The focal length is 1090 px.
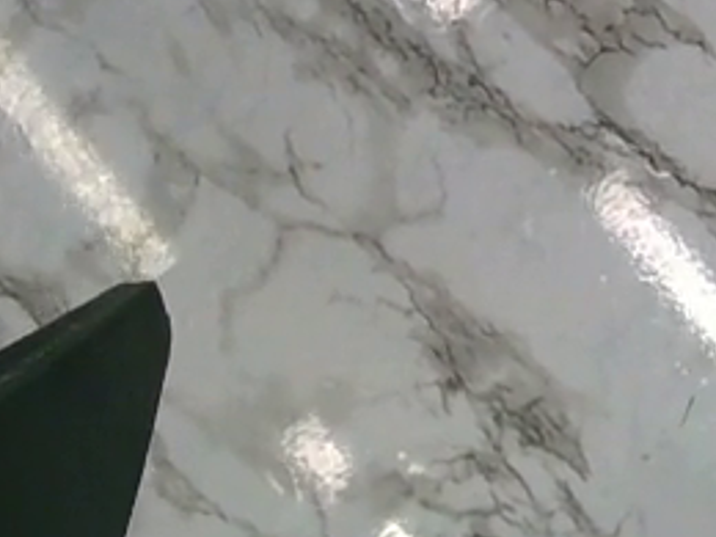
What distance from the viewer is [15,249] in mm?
460

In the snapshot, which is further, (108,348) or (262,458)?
(262,458)

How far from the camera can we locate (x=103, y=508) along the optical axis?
136mm

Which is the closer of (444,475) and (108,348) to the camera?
(108,348)

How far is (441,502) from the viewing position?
44.9 cm

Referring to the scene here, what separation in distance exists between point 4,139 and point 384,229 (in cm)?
15.8

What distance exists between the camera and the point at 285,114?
1.453 feet

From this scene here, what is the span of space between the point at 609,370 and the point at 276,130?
167mm

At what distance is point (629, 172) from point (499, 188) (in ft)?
0.17

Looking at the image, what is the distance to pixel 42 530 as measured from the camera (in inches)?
4.74

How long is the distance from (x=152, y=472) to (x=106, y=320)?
0.34 m

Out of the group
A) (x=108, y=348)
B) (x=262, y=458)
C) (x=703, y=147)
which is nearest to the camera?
(x=108, y=348)

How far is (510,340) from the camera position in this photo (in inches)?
17.34

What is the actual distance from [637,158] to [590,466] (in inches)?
5.00

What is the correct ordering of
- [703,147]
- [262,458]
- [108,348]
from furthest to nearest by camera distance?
[262,458]
[703,147]
[108,348]

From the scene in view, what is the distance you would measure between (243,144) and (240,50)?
38 mm

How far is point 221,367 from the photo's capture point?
454mm

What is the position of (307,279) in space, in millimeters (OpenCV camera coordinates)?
(-20, 4, 448)

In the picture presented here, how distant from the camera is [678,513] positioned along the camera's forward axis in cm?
43.9

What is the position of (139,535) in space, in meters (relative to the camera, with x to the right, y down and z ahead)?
(-0.086, 0.107, 0.464)

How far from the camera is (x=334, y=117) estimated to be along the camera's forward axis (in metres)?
0.44

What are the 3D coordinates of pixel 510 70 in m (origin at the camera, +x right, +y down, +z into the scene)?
(0.062, -0.080, 0.431)

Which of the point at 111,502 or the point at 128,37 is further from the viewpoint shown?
the point at 128,37
